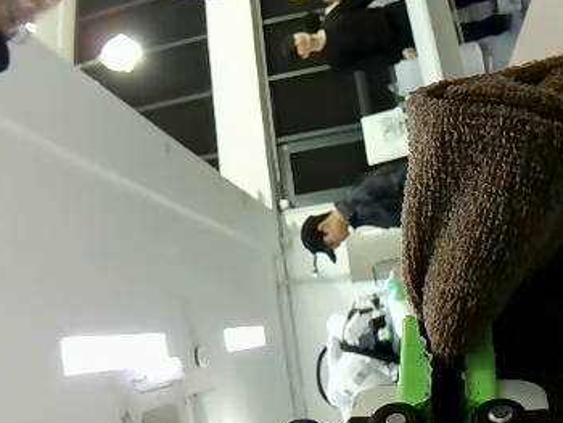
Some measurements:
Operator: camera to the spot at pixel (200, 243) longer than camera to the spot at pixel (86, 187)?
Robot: Yep
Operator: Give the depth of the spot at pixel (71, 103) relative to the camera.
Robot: About 293 cm
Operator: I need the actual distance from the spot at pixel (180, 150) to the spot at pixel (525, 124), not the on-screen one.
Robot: About 431 cm
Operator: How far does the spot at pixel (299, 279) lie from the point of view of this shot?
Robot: About 621 cm
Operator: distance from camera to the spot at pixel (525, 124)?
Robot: About 10 cm
